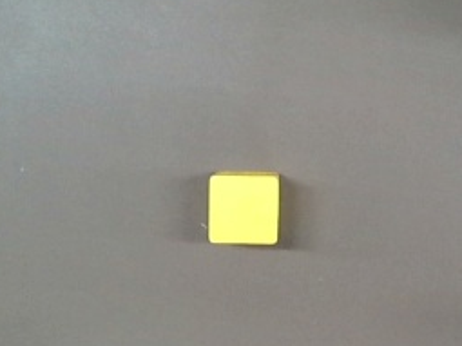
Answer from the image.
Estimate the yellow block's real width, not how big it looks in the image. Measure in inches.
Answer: 1.9
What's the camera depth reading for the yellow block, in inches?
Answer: 19.6
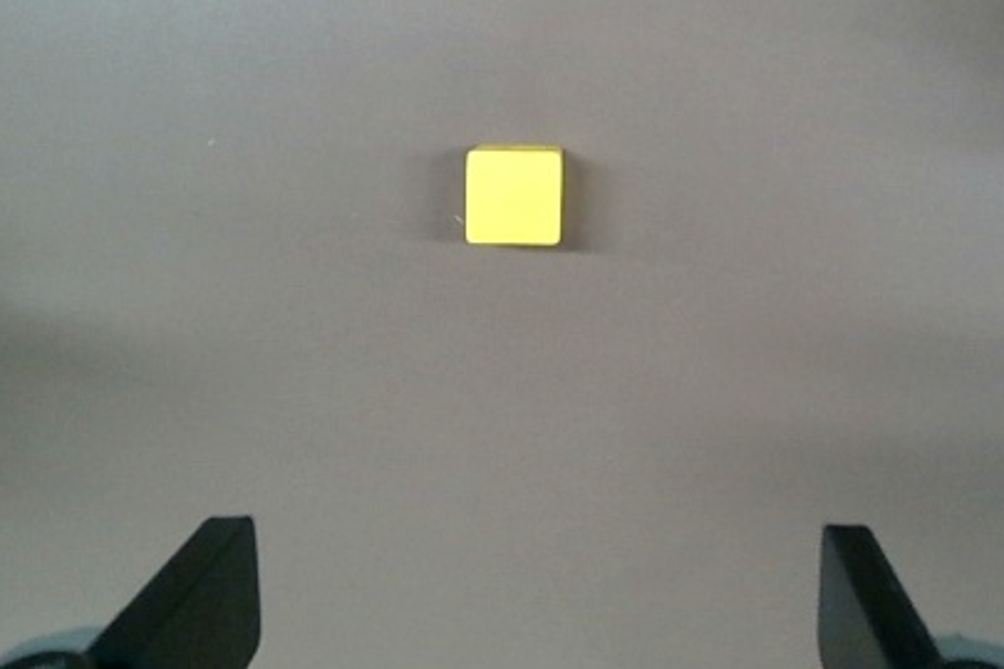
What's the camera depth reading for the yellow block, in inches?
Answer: 19.6
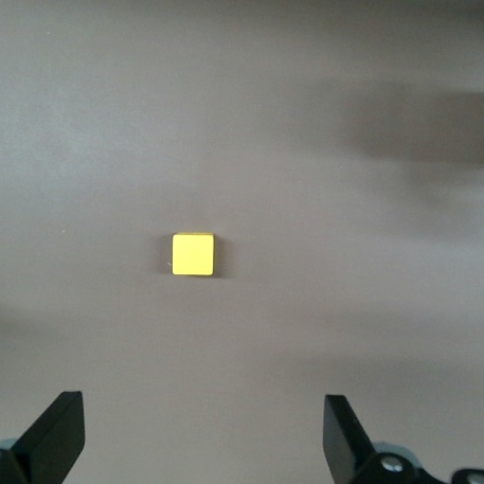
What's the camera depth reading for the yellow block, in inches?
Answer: 19.6
